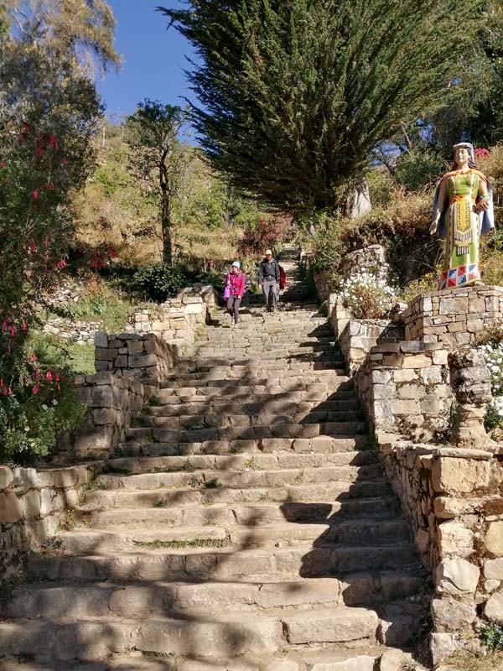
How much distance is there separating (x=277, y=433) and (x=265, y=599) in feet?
10.3

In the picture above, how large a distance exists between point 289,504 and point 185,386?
4.31 m

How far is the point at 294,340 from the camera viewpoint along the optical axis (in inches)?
449

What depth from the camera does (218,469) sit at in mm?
6461

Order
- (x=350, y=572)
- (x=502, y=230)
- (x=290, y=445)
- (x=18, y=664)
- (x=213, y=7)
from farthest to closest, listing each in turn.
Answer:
1. (x=213, y=7)
2. (x=502, y=230)
3. (x=290, y=445)
4. (x=350, y=572)
5. (x=18, y=664)

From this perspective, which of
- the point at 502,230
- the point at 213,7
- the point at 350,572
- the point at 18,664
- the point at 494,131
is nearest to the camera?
the point at 18,664

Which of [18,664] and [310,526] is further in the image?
[310,526]

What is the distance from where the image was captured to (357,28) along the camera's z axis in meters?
13.3

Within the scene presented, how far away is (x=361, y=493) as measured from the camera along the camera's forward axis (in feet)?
18.8

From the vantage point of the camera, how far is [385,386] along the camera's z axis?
657cm

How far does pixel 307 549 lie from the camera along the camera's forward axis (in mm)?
4660

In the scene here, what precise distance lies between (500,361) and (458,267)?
251 cm

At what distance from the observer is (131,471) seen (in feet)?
21.4

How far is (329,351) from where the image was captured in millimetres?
10258

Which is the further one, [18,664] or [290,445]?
[290,445]

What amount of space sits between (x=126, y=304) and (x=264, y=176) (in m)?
5.28

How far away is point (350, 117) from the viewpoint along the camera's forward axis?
550 inches

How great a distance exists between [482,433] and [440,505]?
1109 millimetres

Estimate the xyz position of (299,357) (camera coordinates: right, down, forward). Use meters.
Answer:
(0.91, 0.42, 10.18)

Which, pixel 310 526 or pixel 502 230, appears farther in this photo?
pixel 502 230

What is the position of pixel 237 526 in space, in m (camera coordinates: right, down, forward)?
(-0.14, 1.86, 5.29)

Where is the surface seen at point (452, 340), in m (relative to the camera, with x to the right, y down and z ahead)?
(3.29, 0.08, 8.87)

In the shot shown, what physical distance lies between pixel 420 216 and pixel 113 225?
41.9 ft
